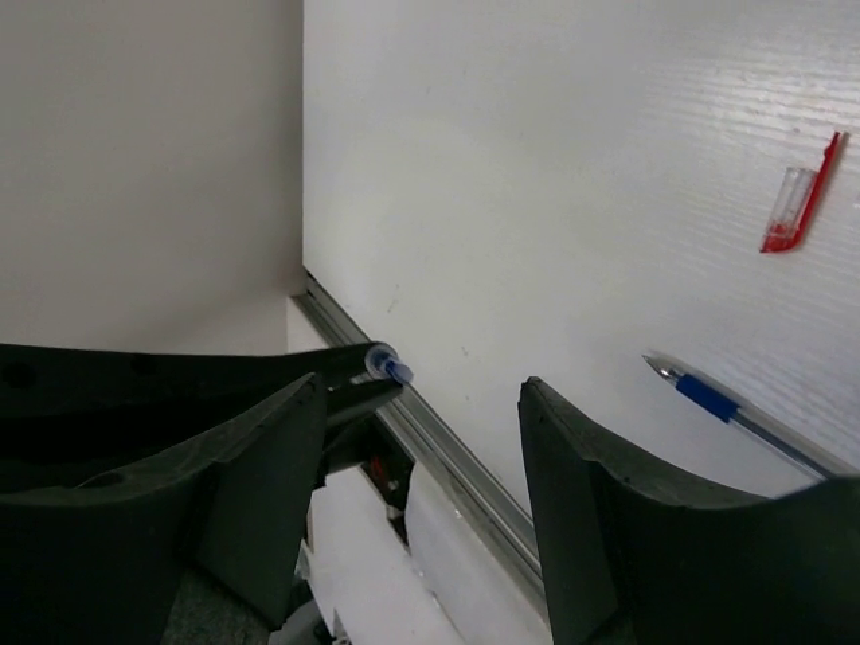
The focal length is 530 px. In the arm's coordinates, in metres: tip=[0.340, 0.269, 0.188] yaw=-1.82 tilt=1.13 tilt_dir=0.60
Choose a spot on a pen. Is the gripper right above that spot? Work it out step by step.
Pen: at (723, 406)
Going straight down, the gripper lands at: (751, 315)
Offset right in the image ≈ -0.005 m
Offset up in the image ≈ -0.045 m
Image right, in the arm's axes = (cos(yaw), sin(yaw)) = (cos(-1.82), sin(-1.82)) = (-0.247, -0.969)
Image up, in the arm's axes = (-sin(yaw), cos(yaw)) = (0.969, -0.247)
Move = offset right × image right + offset up × image up = -0.005 × (-0.247, -0.969) + (-0.045) × (0.969, -0.247) = (-0.042, 0.016) m
New position = tip + move = (0.340, 0.269) + (-0.042, 0.016) = (0.298, 0.285) m
Length of the move = √((-0.042)² + 0.016²) = 0.045 m
Lined up (within 0.02 m)? 0.045 ≥ 0.02, so no
